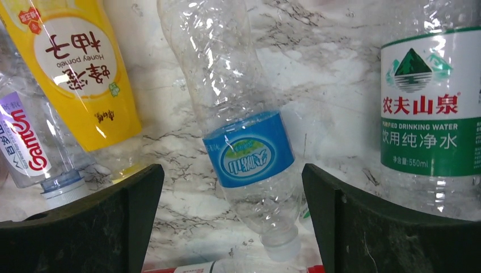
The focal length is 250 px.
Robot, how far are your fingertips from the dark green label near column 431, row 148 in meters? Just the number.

0.13

